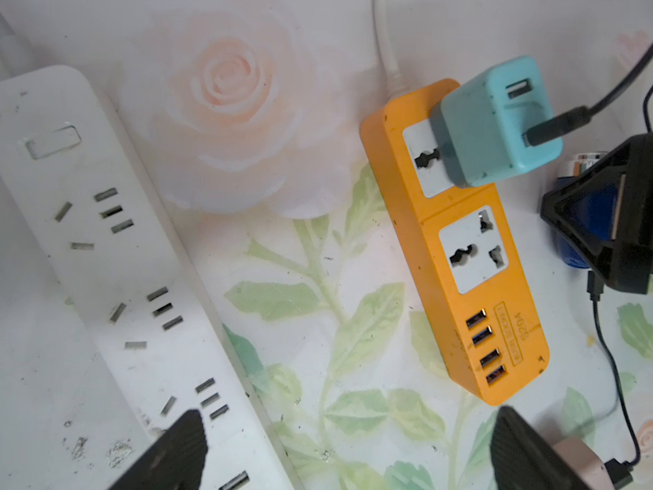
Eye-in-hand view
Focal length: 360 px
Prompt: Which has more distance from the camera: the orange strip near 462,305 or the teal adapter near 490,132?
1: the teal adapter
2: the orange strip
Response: 2

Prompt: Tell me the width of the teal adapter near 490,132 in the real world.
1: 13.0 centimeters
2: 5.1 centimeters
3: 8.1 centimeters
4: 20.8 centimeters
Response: 2

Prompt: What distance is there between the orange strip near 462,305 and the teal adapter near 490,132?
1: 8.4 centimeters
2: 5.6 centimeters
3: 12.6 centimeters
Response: 1

